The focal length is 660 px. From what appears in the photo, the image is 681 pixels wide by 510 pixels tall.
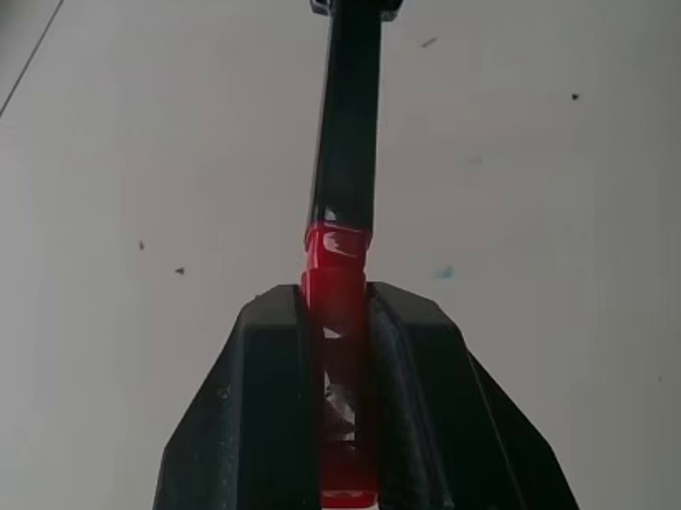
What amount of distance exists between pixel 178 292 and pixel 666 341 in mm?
121

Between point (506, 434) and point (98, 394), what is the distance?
0.130m

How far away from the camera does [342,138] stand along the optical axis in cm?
10.1

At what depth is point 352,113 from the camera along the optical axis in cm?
10.3

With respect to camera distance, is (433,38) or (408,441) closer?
(408,441)

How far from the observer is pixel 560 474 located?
0.218ft

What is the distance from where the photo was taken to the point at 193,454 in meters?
0.064

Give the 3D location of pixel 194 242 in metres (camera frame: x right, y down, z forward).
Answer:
(-0.044, -0.004, 0.193)

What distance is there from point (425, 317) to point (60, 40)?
27.5 centimetres

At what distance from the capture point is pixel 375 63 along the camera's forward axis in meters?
0.108

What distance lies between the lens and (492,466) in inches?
2.49

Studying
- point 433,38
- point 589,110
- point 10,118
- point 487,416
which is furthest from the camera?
point 10,118

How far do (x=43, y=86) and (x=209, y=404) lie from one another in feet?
0.815

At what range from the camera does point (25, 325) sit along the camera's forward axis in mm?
190

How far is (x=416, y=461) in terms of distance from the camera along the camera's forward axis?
6.6 cm

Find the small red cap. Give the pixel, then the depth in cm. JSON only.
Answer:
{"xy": [332, 254], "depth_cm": 9.3}

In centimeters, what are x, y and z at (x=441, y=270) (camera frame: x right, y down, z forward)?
(2.5, 0.4, 16.9)

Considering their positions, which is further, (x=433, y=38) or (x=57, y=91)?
(x=57, y=91)
